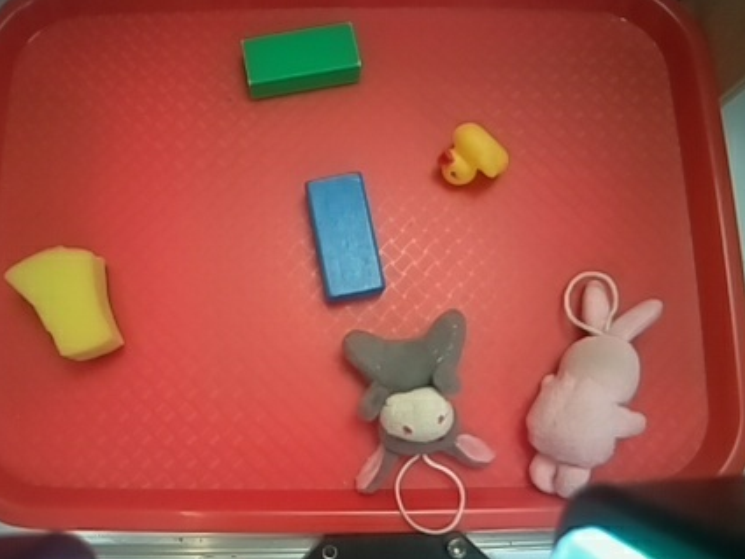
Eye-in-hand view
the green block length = 6.5 cm
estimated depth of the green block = 32.4 cm
